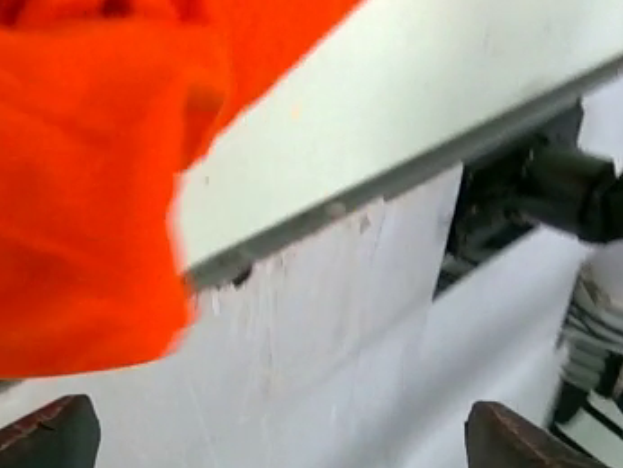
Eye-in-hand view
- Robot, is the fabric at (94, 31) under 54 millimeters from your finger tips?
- nope
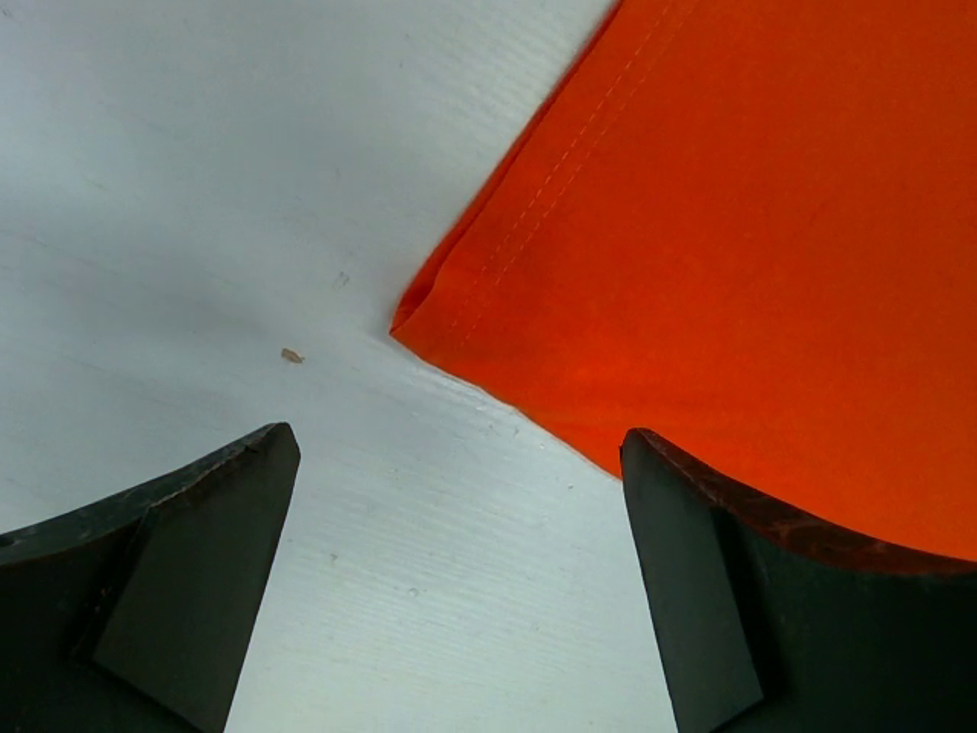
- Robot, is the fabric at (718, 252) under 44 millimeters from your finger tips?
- nope
